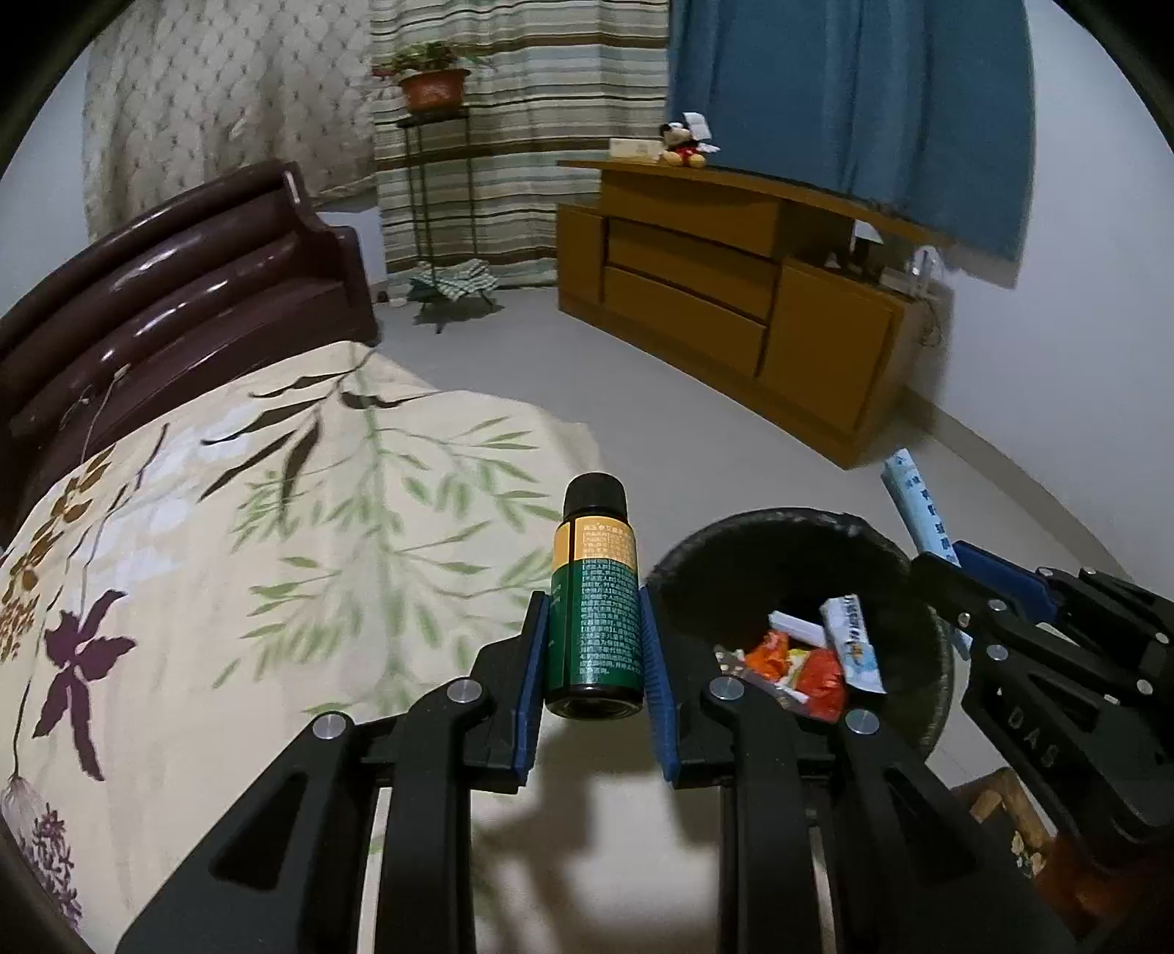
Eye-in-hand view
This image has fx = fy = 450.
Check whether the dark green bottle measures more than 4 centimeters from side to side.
No
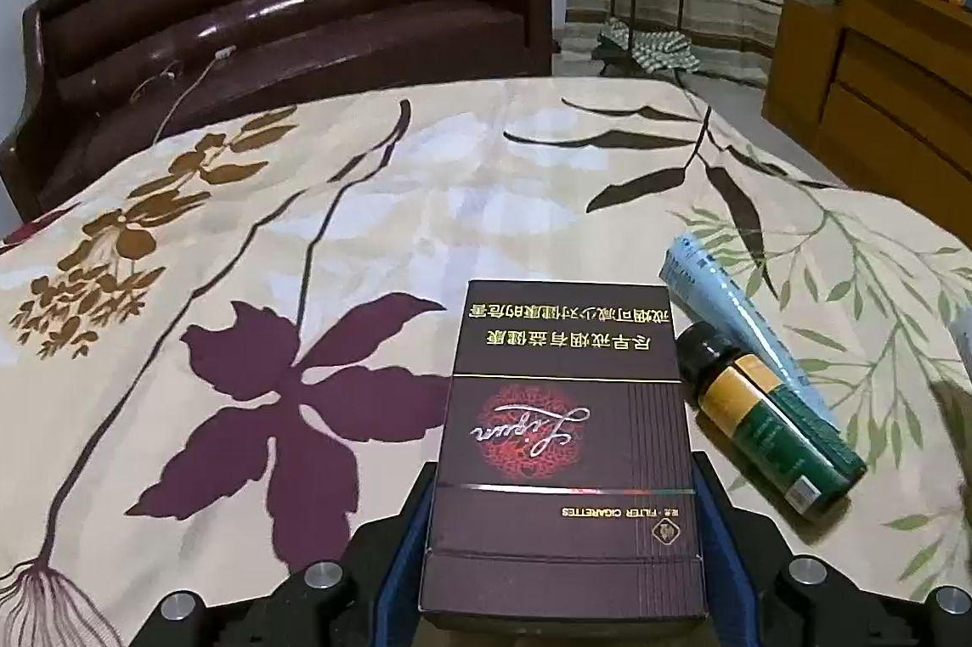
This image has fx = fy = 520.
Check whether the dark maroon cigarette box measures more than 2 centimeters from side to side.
Yes
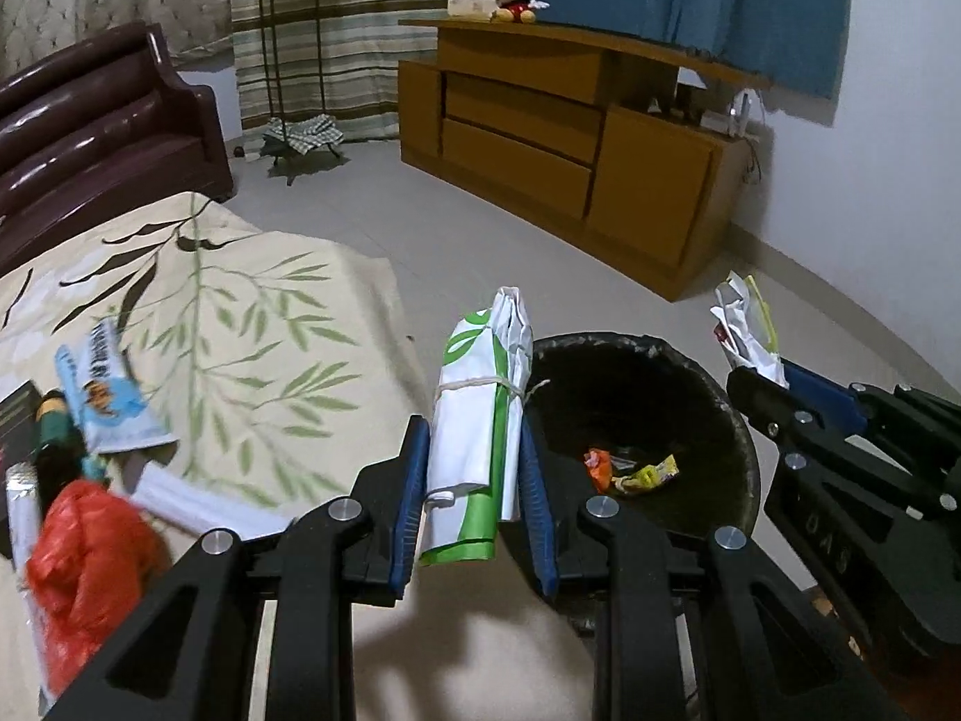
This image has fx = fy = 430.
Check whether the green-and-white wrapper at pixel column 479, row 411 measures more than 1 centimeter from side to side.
Yes
